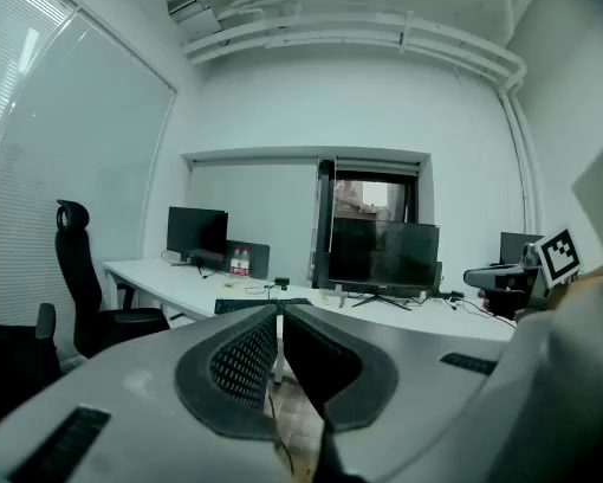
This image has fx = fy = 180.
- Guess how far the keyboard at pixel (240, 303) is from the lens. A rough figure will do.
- About 73 cm
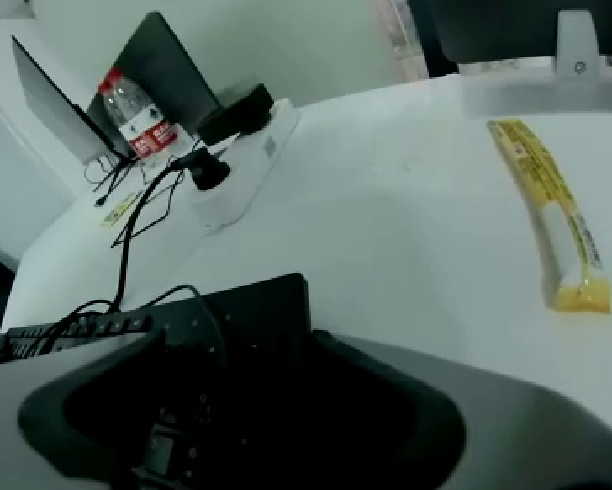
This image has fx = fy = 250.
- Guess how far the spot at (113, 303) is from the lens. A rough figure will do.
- About 18 cm
